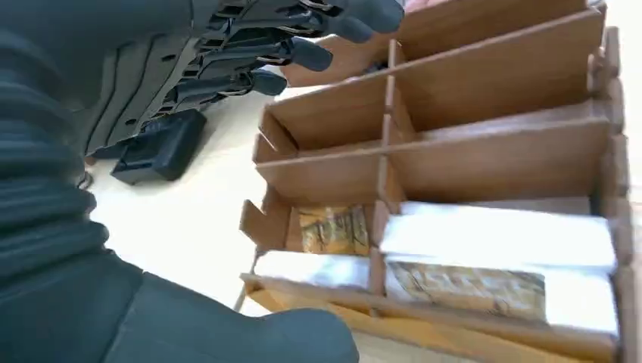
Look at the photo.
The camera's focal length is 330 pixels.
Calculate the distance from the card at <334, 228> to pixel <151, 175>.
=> Around 41.7cm
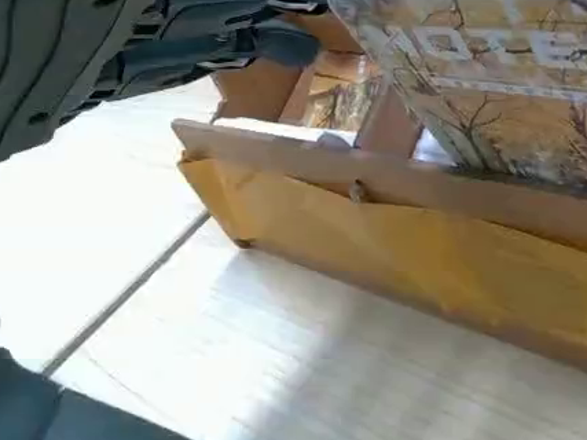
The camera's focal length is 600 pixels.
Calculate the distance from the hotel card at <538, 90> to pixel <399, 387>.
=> Around 11.8cm
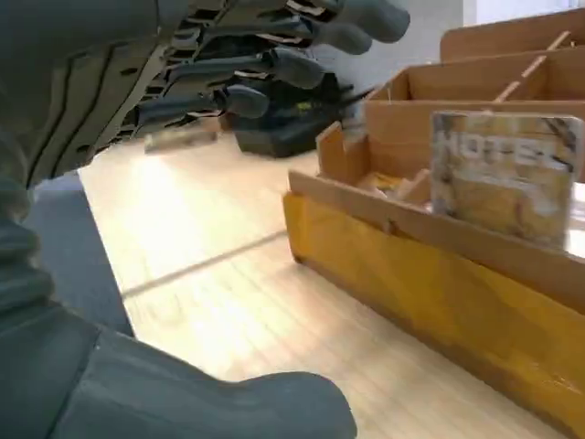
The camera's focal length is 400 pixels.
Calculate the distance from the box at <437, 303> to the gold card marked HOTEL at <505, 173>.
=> Around 7.0cm
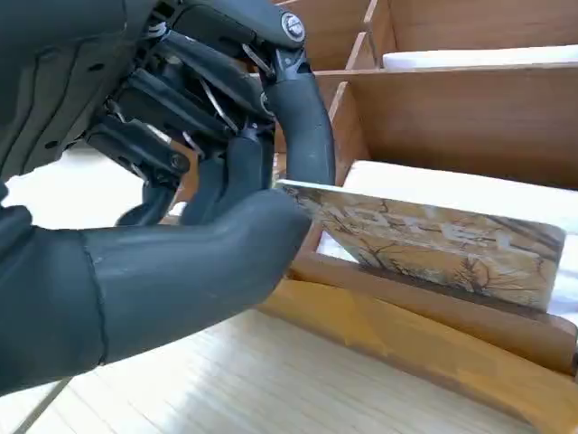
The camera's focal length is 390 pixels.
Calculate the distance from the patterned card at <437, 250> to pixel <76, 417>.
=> Around 22.2cm
